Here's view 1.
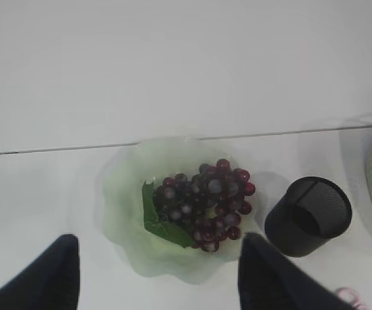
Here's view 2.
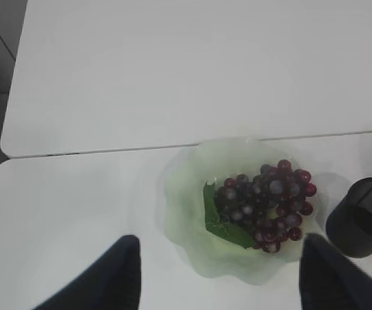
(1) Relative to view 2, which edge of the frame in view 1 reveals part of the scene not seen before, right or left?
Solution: right
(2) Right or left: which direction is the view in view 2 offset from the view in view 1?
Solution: left
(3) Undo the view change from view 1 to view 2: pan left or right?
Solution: right
